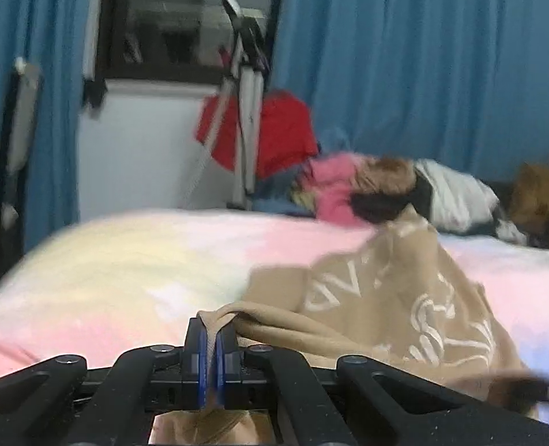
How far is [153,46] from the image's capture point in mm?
1714

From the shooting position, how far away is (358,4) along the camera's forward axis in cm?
157.1

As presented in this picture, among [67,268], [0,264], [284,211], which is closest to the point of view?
[67,268]

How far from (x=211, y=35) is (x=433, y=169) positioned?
106.3 centimetres

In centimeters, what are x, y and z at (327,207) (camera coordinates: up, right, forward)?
(5.1, 17.9, 145.0)

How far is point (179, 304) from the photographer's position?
0.468 meters

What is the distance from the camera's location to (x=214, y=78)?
168.6 cm

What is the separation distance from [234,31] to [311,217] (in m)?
0.665

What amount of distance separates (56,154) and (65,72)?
33.1 centimetres

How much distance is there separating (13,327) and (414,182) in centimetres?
128.5

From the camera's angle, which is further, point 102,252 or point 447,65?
point 447,65

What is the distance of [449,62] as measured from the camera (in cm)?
167.5

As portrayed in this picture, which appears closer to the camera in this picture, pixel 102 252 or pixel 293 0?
pixel 102 252

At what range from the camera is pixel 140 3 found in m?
1.656

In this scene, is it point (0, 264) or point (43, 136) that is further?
point (43, 136)

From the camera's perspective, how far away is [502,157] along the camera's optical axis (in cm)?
181.6

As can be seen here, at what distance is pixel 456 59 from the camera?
1652 millimetres

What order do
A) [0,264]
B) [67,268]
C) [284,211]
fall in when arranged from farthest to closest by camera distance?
[284,211] → [0,264] → [67,268]

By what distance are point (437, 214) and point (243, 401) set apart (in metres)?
1.365

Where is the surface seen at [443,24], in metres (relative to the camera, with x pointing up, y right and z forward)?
(0.855, 0.762, 1.637)

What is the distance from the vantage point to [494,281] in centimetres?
62.6

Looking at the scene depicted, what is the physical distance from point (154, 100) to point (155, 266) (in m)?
1.279

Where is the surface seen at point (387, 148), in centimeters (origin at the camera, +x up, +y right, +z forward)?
(31.3, 48.5, 176.9)
